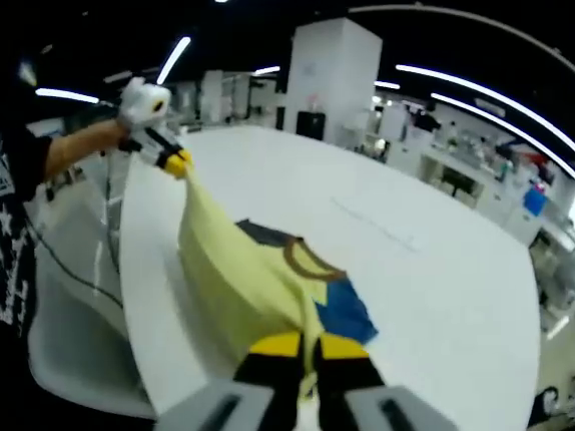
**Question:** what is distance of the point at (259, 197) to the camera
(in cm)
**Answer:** 59.2 centimetres.

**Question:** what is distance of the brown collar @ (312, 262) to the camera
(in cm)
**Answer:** 37.5 centimetres.

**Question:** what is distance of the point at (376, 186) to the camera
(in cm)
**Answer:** 74.7 centimetres.

